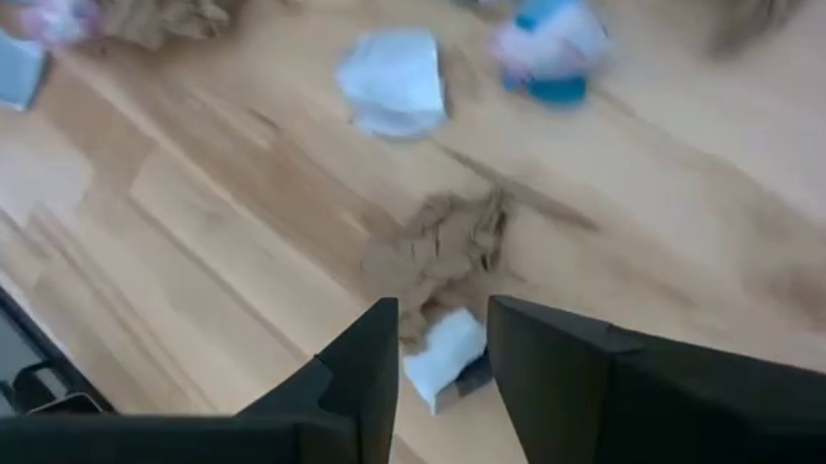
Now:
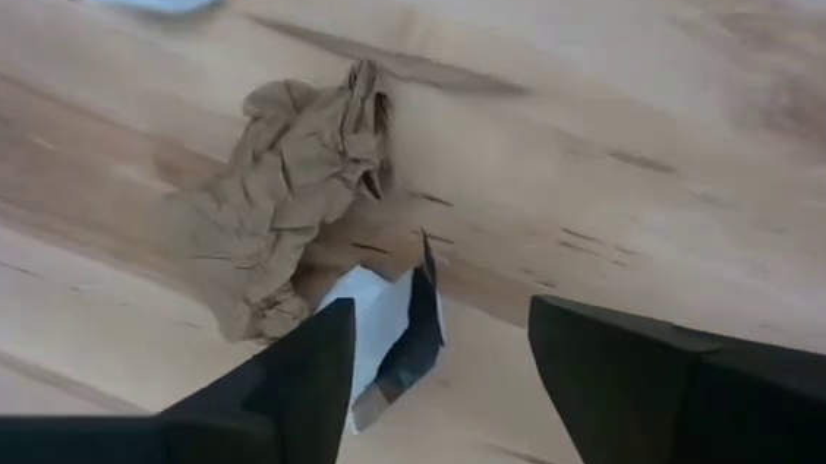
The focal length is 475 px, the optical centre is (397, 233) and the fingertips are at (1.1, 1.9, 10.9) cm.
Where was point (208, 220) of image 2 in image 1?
[386, 259]
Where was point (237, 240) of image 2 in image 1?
[399, 275]
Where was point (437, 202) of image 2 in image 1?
[524, 282]
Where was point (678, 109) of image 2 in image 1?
[704, 263]
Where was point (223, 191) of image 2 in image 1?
[399, 245]
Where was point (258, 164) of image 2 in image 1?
[423, 235]
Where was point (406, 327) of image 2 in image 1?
[483, 351]
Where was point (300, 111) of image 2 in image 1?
[454, 211]
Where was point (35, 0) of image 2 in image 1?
[327, 113]
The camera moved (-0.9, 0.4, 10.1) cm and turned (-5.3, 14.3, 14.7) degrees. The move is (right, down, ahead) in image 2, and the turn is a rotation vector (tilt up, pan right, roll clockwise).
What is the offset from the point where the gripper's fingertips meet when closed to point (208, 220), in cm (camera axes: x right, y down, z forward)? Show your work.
Same point in image 1: (386, 259)
Lens distortion: small
Without the rotation = (386, 259) rotated by (5.3, -14.3, -14.7) degrees = (267, 233)
Parallax in x = 267 - 208 = 59 px
Pixels from centre = 267 - 397 = -130 px
Depth = (focal length * move right - pixels from centre * move ahead) / parallax = (475 * (-0.9) - (-130) * 10.1) / 59 = (-427.5 - (-1313)) / 59 = 885.5 / 59 = 15.0 cm
Right of the camera = (x - centre x) * depth / focal length = (208 - 397) * 15.0 / 475 = -6.0 cm
Down from the camera = (y - centre y) * depth / focal length = (220 - 233) * 15.0 / 475 = -0.4 cm
Offset = (right, down, depth) - fingertips = (-6.0, -0.4, 15.0) - (1.1, 1.9, 10.9) = (-7.1, -2.3, 4.1) cm
Would the fingertips close on that exact spot? no
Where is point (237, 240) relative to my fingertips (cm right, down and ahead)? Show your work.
Same point in image 1: (399, 275)
Lens distortion: small
Without the rotation = (399, 275) rotated by (5.3, -14.3, -14.7) degrees = (285, 245)
Parallax in x = 285 - 237 = 48 px
Pixels from centre = 285 - 397 = -112 px
Depth = (focal length * move right - pixels from centre * move ahead) / parallax = (475 * (-0.9) - (-112) * 10.1) / 48 = (-427.5 - (-1131.2)) / 48 = 703.7 / 48 = 14.7 cm
Right of the camera = (x - centre x) * depth / focal length = (237 - 397) * 14.7 / 475 = -5.0 cm
Down from the camera = (y - centre y) * depth / focal length = (240 - 233) * 14.7 / 475 = 0.2 cm
Offset = (right, down, depth) - fingertips = (-5.0, 0.2, 14.7) - (1.1, 1.9, 10.9) = (-6.1, -1.7, 3.8) cm
Would the fingertips close on that exact spot? no
